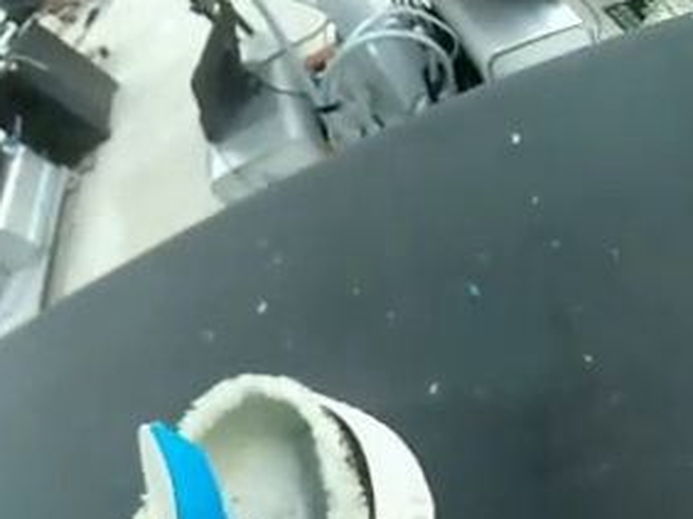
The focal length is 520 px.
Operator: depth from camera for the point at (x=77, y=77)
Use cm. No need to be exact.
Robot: 191 cm
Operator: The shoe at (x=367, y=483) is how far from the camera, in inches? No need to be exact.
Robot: 5 in
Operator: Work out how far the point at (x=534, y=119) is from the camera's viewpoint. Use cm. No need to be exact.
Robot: 20 cm
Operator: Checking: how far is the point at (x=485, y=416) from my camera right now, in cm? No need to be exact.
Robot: 16 cm
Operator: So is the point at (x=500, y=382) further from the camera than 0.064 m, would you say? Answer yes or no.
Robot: yes
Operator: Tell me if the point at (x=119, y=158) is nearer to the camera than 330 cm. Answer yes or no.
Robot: yes
